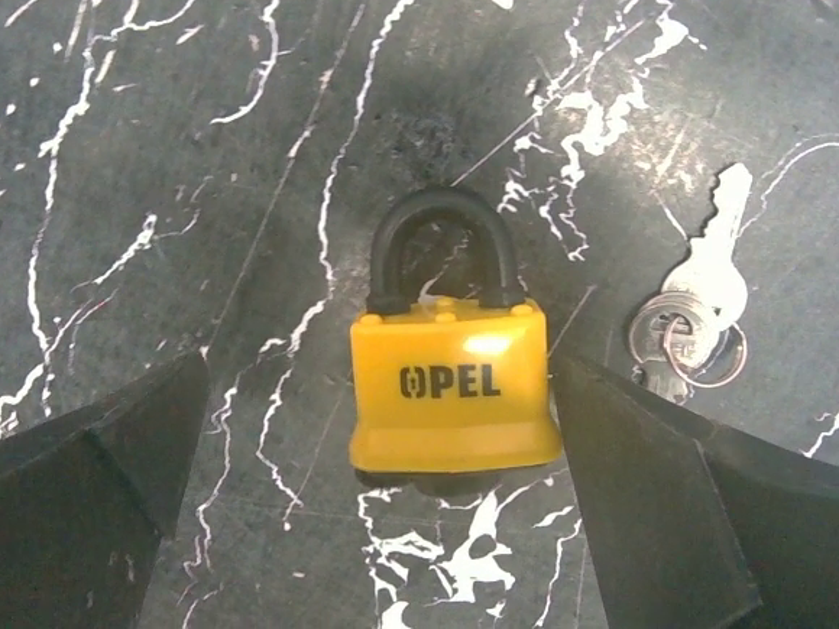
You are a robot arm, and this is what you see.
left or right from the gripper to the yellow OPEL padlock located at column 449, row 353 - right
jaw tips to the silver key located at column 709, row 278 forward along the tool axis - 1.5 centimeters
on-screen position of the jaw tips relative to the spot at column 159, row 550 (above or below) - above
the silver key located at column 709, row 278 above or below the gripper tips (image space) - above
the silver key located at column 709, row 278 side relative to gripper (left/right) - right
